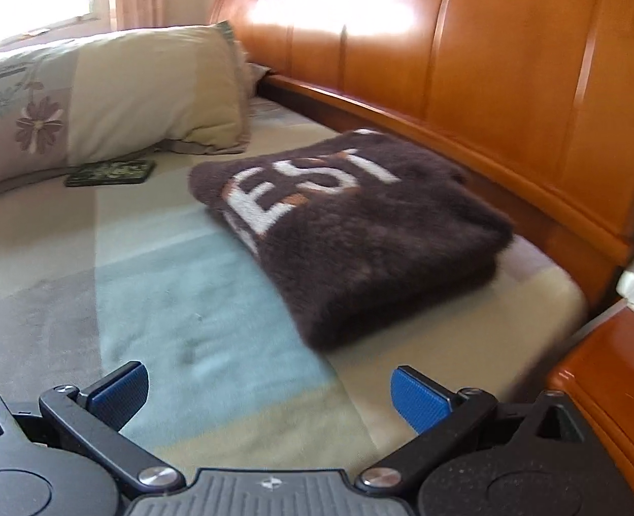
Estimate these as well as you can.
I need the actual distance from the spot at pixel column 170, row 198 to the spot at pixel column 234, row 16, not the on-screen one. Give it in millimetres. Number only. 1179
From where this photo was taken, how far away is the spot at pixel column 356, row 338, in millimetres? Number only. 288
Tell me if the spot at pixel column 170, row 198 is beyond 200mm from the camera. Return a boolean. True
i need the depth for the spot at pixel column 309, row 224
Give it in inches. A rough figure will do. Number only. 12
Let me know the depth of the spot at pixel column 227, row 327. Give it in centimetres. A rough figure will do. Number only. 30
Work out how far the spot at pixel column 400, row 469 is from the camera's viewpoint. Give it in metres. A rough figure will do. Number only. 0.06
